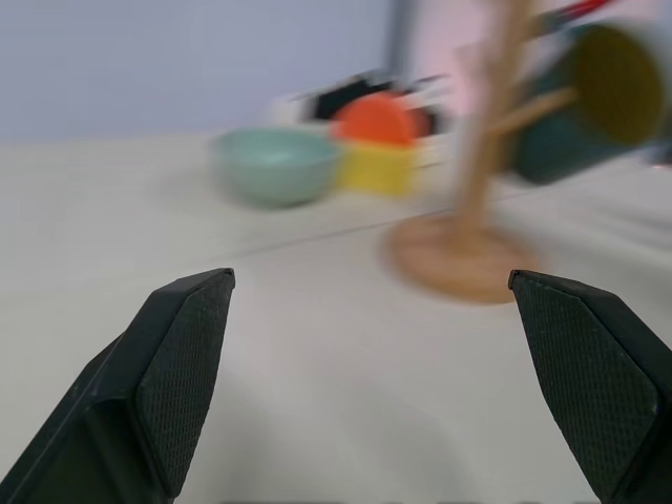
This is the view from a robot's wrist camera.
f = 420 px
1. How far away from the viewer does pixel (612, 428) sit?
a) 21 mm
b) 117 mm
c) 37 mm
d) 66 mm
d) 66 mm
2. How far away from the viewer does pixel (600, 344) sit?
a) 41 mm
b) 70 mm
b) 70 mm
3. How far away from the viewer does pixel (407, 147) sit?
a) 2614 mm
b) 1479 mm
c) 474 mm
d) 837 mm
c) 474 mm
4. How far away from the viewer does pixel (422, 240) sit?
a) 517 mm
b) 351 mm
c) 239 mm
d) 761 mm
b) 351 mm
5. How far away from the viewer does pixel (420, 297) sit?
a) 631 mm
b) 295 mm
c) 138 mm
b) 295 mm
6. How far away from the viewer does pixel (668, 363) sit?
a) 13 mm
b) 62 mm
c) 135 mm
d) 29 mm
b) 62 mm
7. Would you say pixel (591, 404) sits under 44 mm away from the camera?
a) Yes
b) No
b) No
